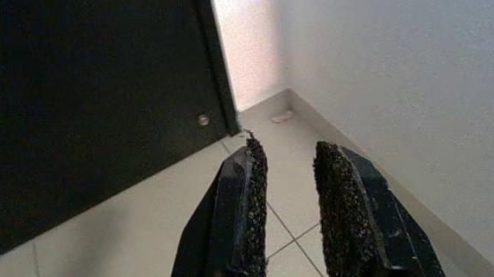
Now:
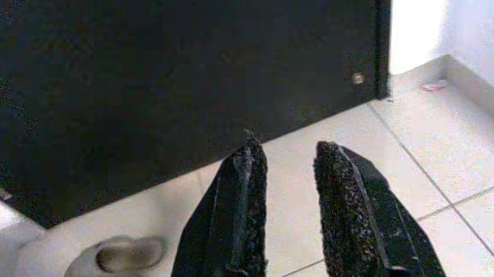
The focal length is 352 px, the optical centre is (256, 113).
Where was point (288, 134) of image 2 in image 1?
[140, 182]
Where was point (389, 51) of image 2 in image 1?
[230, 90]
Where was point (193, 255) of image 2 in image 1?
on the gripper
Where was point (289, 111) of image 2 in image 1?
[135, 160]
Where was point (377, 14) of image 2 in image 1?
[208, 58]
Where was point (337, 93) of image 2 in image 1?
[184, 136]
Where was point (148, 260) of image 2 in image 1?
out of view
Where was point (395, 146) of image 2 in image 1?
hidden
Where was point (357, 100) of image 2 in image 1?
[208, 139]
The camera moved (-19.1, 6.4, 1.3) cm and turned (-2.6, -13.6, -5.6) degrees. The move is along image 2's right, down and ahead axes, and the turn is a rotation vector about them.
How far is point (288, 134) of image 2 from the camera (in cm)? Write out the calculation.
In image 1: (140, 182)
Lens distortion: small
With the camera's turn undone = (140, 182) rotated by (2.6, 13.6, 5.6) degrees = (223, 156)
Shift in x = 223 − 288 = -65 px
Pixels from centre = 223 − 256 = -33 px
Depth = (focal length × move right − pixels from centre × move ahead) ÷ shift = (352 × (-19.1) − (-33) × 1.3) ÷ (-65) = (-6723.2 − (-42.9)) ÷ (-65) = -6680.3 ÷ (-65) = 102.8 cm
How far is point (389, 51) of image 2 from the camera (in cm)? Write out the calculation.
In image 1: (230, 90)
Lens distortion: small
With the camera's turn undone = (230, 90) rotated by (2.6, 13.6, 5.6) degrees = (317, 75)
Shift in x = 317 − 389 = -72 px
Pixels from centre = 317 − 256 = 61 px
Depth = (focal length × move right − pixels from centre × move ahead) ÷ shift = (352 × (-19.1) − 61 × 1.3) ÷ (-72) = (-6723.2 − 79.3) ÷ (-72) = -6802.5 ÷ (-72) = 94.5 cm
